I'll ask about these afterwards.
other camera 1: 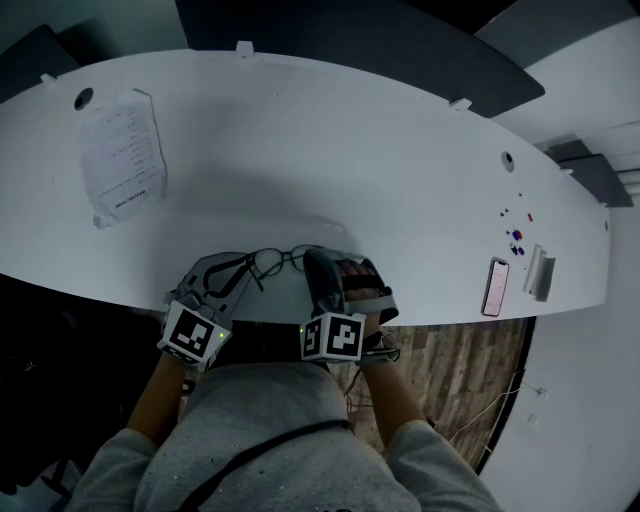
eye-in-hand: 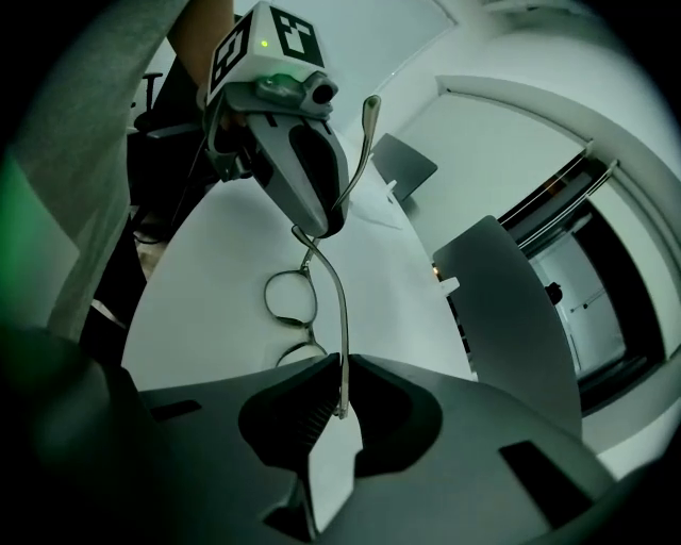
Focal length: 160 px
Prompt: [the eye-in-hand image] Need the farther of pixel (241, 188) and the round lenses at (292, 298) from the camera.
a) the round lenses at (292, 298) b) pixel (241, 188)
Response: b

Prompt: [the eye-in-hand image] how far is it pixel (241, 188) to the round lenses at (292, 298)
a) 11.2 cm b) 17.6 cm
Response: b

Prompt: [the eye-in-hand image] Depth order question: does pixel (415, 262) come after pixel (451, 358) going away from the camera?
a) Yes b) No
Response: a

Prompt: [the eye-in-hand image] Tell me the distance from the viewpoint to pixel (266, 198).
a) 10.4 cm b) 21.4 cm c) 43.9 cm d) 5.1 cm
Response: b

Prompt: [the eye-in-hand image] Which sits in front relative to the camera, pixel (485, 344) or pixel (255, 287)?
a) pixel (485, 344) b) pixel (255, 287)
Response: b

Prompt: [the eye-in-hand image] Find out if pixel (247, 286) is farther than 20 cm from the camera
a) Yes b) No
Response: b

